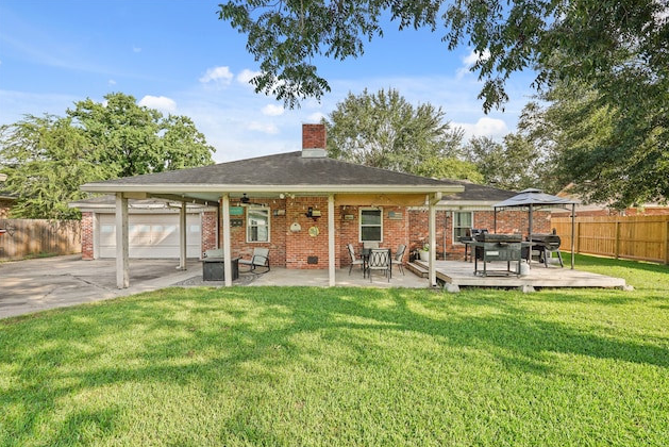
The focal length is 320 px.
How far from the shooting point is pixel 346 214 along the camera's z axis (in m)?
11.3

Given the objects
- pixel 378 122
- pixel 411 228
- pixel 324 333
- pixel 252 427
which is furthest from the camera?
pixel 378 122

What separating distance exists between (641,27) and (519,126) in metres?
21.2

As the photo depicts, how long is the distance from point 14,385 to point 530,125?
27.8 meters

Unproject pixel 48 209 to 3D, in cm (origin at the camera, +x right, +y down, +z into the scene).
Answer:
(-1502, -75, 1697)

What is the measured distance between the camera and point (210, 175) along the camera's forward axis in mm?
8626

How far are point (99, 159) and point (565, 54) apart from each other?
24.2 meters

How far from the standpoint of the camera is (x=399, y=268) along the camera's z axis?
35.3 ft

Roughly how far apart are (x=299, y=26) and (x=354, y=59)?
1.05 meters

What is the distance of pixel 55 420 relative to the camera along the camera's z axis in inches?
106

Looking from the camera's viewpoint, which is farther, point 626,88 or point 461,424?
point 626,88

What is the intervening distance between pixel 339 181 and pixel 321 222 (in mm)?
3117

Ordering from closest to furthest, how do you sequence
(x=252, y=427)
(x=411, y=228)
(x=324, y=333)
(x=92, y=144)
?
(x=252, y=427)
(x=324, y=333)
(x=411, y=228)
(x=92, y=144)

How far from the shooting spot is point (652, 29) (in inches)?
186

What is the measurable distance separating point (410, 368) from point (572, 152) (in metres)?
15.1

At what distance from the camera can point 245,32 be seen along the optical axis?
5002mm

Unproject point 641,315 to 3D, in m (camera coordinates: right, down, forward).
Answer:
(5.30, 1.59, 5.47)

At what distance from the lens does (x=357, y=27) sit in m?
5.28

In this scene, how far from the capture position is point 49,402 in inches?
116

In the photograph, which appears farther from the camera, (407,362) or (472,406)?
(407,362)

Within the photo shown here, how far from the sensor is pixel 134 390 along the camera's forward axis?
3150 millimetres

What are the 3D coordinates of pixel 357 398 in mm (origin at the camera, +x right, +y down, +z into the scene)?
(220, 1633, 2984)

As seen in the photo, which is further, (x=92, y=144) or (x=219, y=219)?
(x=92, y=144)
